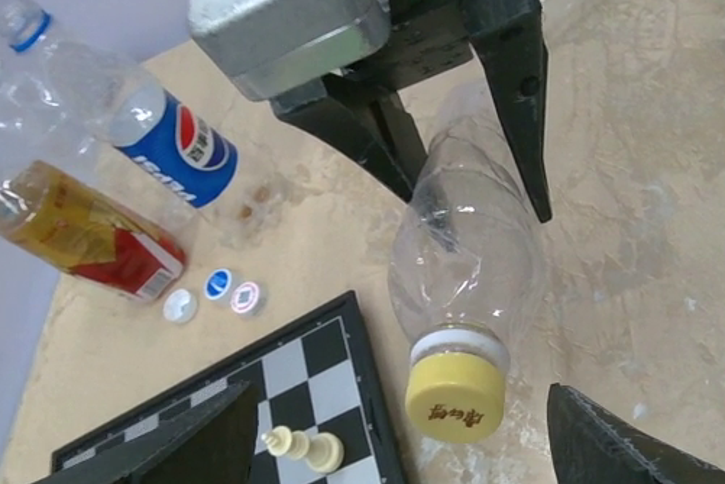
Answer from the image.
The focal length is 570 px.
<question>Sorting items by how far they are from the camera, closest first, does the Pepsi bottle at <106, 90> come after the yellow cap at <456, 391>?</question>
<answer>Yes.</answer>
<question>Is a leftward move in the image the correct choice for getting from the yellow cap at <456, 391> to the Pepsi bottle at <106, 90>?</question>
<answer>Yes.</answer>
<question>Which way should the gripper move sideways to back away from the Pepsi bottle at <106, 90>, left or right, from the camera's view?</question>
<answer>Right.</answer>
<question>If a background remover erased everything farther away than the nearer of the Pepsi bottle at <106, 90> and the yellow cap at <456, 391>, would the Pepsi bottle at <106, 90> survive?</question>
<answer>No.</answer>
